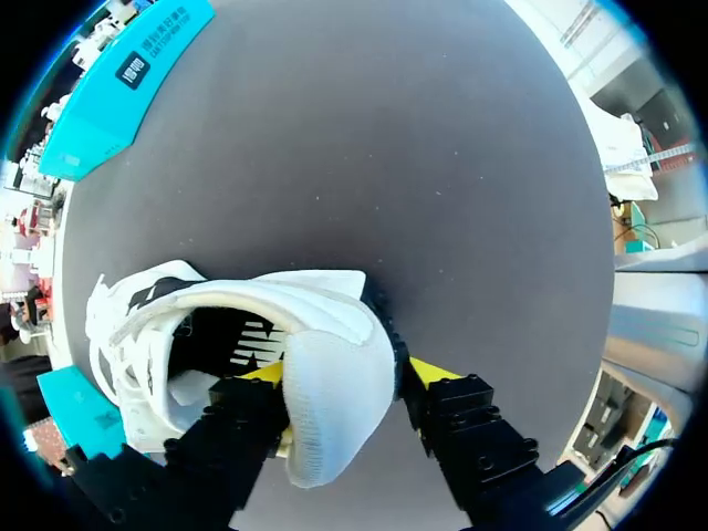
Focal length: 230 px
What is the true 3D distance from point (290, 313) to the white shoe seen at (278, 297)?
1.0 centimetres.
Depth of the white shoe seen at (278, 297) from the viewer?
Options: 4.5 centimetres | 8.4 centimetres
8.4 centimetres
What's the camera's distance to point (330, 81)?
Options: 16.6 centimetres | 23.4 centimetres
16.6 centimetres
What's the z-distance of point (413, 433) from the camera?
Options: 2.0 centimetres | 8.0 centimetres | 16.0 centimetres | 4.0 centimetres
16.0 centimetres
How far back from the lens is point (376, 464)?
Options: 16.1 centimetres | 29.3 centimetres
16.1 centimetres
From this vantage point, how far off is point (269, 357)?
Options: 7.4 centimetres | 12.3 centimetres
12.3 centimetres
Give the 3D distance separating point (413, 433) and point (376, 464).
Options: 15.8 centimetres | 2.8 centimetres | 5.0 centimetres | 8.9 centimetres
5.0 centimetres
